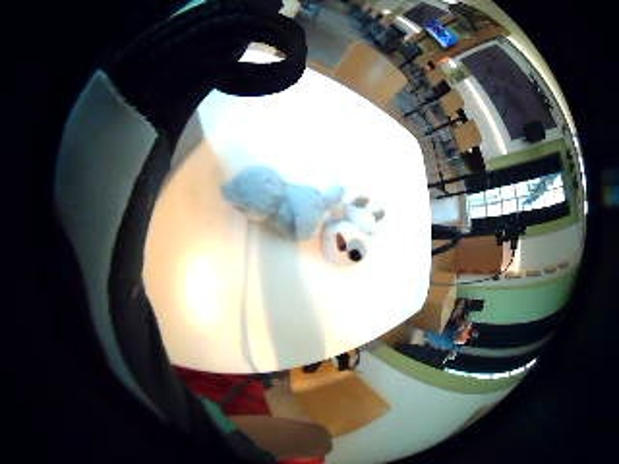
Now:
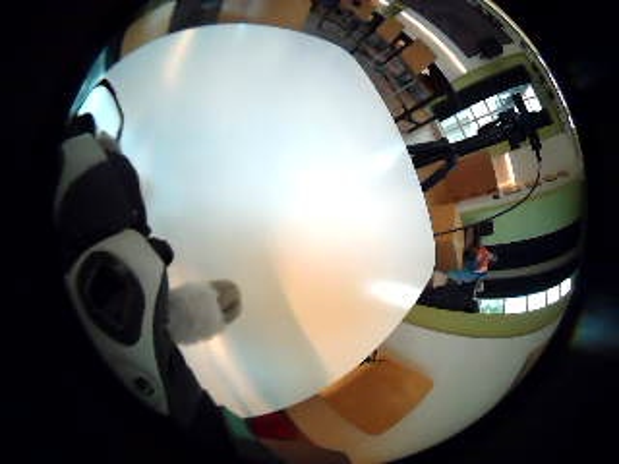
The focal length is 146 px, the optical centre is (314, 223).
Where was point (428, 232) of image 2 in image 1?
[425, 284]
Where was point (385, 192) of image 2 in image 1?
[409, 253]
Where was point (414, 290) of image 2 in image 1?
[406, 313]
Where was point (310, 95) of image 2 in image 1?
[394, 192]
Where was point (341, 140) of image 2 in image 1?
[399, 222]
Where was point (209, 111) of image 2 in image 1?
[358, 189]
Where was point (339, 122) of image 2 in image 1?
[401, 212]
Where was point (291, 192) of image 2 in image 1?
[377, 242]
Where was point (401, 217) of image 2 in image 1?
[412, 268]
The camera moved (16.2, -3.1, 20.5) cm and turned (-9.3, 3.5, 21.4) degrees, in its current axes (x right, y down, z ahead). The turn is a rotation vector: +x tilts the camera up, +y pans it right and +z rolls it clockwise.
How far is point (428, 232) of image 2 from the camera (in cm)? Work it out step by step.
Match in image 1: (425, 284)
Lens distortion: too large to triangulate
Depth by eye ≈ 30.0 cm
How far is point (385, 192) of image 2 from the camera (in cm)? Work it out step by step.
Match in image 1: (409, 253)
Lens distortion: too large to triangulate
Depth by eye ≈ 23.0 cm
